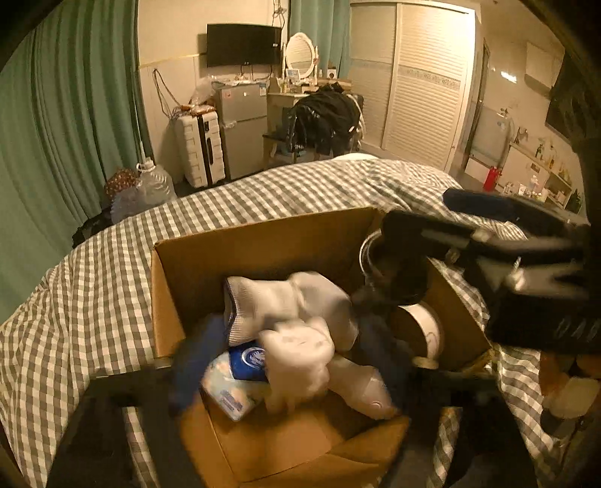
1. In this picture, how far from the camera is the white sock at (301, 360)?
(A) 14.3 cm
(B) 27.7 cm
(A) 14.3 cm
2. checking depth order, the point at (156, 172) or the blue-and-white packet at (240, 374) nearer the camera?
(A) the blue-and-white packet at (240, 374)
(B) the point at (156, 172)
(A) the blue-and-white packet at (240, 374)
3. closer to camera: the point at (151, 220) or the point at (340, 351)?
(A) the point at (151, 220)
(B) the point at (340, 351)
(B) the point at (340, 351)
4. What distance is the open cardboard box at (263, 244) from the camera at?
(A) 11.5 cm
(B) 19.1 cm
(B) 19.1 cm
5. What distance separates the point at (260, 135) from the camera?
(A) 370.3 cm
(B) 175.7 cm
(B) 175.7 cm
